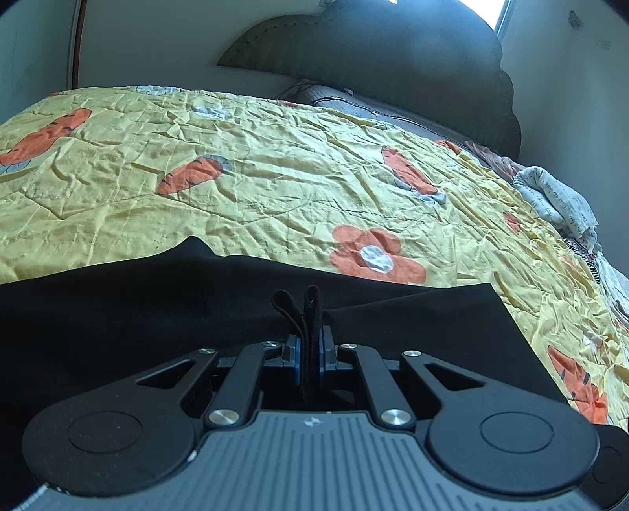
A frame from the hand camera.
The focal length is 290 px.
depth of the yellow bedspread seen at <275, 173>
329 millimeters
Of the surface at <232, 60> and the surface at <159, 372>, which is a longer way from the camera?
The surface at <232, 60>
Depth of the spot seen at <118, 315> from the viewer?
144 millimeters
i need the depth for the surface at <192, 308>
166 millimeters
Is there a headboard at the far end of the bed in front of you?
Yes, there is a dark headboard with a curved top.
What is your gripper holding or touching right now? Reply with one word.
Fabric
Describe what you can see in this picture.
A gripper pinches a piece of black cloth on a bed with a yellow floral cover and a dark, curved headboard.
